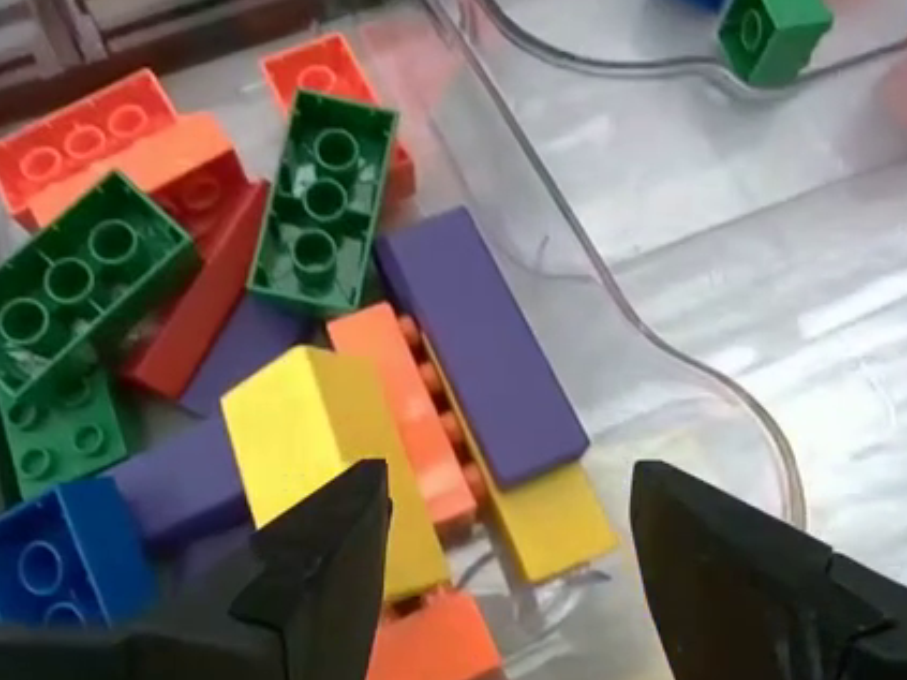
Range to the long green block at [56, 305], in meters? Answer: 0.197 m
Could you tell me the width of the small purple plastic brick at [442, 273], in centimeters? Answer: 2.6 cm
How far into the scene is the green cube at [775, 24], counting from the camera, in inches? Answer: 9.3 in
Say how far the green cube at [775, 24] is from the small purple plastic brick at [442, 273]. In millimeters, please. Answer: 152 mm
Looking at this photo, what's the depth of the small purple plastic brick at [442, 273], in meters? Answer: 0.197 m
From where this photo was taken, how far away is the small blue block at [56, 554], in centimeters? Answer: 16.8 cm
